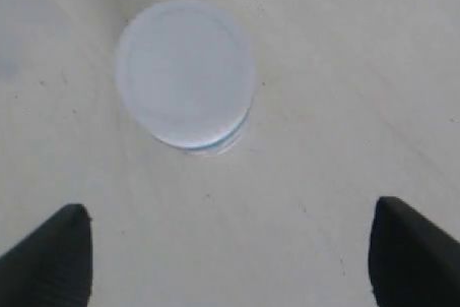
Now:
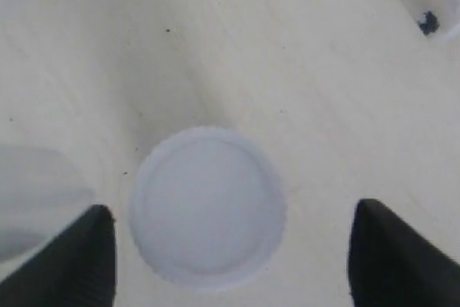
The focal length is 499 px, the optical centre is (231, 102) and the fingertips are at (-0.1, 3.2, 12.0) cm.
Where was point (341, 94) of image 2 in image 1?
out of view
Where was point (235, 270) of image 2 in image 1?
[213, 120]
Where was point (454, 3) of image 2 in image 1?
out of view
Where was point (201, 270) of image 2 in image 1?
[184, 121]
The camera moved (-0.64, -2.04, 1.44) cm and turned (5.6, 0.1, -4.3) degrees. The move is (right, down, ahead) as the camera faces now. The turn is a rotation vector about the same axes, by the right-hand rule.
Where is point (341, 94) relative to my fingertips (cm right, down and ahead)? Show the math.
Same point in image 1: out of view, so can't triangulate
Depth ≈ 19.6 cm
Right of the camera = (x - centre x) × depth / focal length = (341 - 231) × 19.6 / 499 = 4.3 cm
Down from the camera = (y - centre y) × depth / focal length = (94 - 102) × 19.6 / 499 = -0.3 cm
Offset = (right, down, depth) - fingertips = (4.3, -0.3, 19.6) - (-0.1, 3.2, 12.0) = (4.4, -3.5, 7.6) cm
Would the fingertips close on that exact spot? no
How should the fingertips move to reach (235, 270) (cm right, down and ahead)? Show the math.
Same point in image 1: (213, 120)
Lens distortion: small
Corrected for the turn = (213, 120) rotated by (-5.6, -0.1, 4.3) degrees = (209, 168)
Shift in y = 168 - 270 = -102 px
Pixels from centre = 168 - 102 = 66 px
Depth = (focal length × move down - pixels from centre × move ahead) / shift = (499 × (-2.04) - 66 × 1.44) / (-102) = (-1017.96 - 95.04) / (-102) = -1113 / (-102) = 10.9 cm
Right of the camera = (x - centre x) × depth / focal length = (235 - 231) × 10.9 / 499 = 0.1 cm
Down from the camera = (y - centre y) × depth / focal length = (270 - 102) × 10.9 / 499 = 3.7 cm
Offset = (right, down, depth) - fingertips = (0.1, 3.7, 10.9) - (-0.1, 3.2, 12.0) = (0.2, 0.5, -1.1) cm
Would the fingertips close on that exact spot? yes
